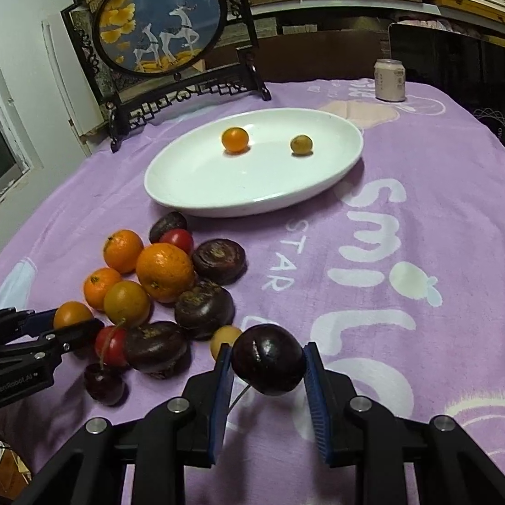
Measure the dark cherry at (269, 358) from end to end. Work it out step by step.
Real size ≈ 3.2 cm
Endpoints: (239, 335), (299, 382)
Apparent size = √((299 − 239)² + (382 − 335)²) = 76 px
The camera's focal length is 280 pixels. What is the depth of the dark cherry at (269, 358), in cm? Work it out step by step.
Distance = focal length × real size ÷ apparent size = 280 × 3.2 ÷ 76 = 11.8 cm
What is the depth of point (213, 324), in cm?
17.4
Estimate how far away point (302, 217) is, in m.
0.248
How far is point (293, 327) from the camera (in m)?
0.177
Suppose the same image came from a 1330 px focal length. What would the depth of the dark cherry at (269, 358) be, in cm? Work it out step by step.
Distance = focal length × real size ÷ apparent size = 1330 × 3.2 ÷ 76 = 56.0 cm
